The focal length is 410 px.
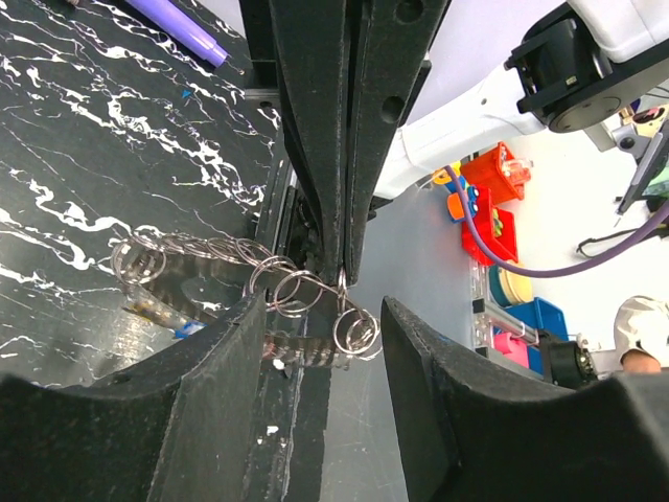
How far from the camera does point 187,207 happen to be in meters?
0.489

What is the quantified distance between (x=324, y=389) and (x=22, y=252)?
0.373m

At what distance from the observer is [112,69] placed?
1.557 feet

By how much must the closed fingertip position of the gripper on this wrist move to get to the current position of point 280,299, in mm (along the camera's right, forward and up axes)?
(-19, 37, -2)

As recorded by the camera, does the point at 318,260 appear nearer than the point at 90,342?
No

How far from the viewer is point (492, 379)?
2.92 inches

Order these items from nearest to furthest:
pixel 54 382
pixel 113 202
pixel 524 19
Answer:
pixel 54 382
pixel 113 202
pixel 524 19

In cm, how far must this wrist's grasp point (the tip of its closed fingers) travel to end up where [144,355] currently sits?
32.4

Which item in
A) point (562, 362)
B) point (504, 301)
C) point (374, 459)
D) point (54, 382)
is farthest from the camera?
point (504, 301)

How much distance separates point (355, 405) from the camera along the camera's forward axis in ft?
1.886

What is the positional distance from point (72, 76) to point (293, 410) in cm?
45.6

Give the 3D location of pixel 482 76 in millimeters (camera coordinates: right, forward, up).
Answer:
(278, 725, 316)

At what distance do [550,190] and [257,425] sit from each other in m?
2.669

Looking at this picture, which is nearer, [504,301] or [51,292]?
[51,292]

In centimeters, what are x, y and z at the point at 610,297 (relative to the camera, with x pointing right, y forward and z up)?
(150.8, 214.9, -22.9)

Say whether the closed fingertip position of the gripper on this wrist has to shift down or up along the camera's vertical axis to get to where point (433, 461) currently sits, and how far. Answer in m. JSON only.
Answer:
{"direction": "down", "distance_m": 0.021}

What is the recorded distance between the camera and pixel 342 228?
0.552 feet

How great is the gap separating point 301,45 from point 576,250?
2654 mm

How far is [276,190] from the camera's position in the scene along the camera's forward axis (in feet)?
1.962

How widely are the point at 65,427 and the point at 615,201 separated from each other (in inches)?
111.96

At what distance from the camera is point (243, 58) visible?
630mm

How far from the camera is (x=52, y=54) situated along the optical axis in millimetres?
433

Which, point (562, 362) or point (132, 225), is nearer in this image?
point (132, 225)

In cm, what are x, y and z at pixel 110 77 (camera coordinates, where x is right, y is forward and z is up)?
(-25.1, 46.9, 20.4)

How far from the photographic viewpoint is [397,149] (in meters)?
0.467

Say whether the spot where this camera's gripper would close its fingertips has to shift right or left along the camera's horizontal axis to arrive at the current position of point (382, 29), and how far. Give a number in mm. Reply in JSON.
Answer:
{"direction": "right", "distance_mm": 18}

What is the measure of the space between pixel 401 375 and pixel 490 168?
271.3 cm
